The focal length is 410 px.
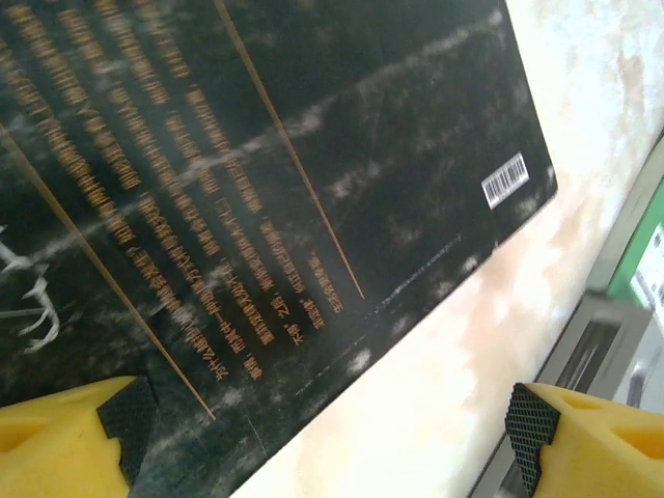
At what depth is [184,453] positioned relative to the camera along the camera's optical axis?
0.327 ft

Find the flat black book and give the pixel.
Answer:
(259, 187)

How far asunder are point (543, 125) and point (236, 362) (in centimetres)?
17.2

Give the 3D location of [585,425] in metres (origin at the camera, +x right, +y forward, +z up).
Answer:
(0.045, 0.070, -0.030)

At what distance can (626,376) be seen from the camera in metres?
0.180

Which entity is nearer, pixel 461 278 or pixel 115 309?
pixel 115 309

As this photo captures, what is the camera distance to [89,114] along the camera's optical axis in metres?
0.084

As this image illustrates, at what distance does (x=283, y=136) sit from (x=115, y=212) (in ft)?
0.146

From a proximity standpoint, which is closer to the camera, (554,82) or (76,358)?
(76,358)

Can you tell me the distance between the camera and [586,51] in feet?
0.658

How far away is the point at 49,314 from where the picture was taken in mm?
83

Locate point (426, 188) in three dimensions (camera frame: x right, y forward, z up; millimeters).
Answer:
(33, 131, 21)

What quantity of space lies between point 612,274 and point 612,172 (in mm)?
57

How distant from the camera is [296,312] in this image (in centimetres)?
11.2

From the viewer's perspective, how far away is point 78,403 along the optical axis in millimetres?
76

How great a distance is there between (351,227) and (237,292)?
38 mm

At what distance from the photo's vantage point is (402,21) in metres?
0.122

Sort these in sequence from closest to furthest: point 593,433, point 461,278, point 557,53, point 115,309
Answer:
1. point 593,433
2. point 115,309
3. point 461,278
4. point 557,53
